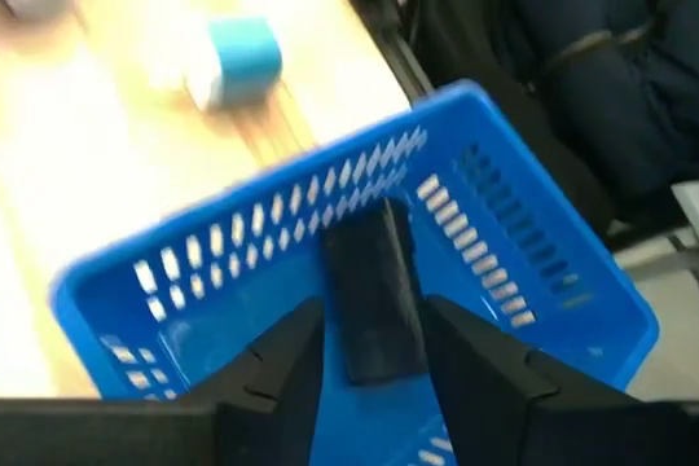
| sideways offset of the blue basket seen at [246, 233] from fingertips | left 38 millimetres |
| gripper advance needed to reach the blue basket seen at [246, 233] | 21 millimetres |
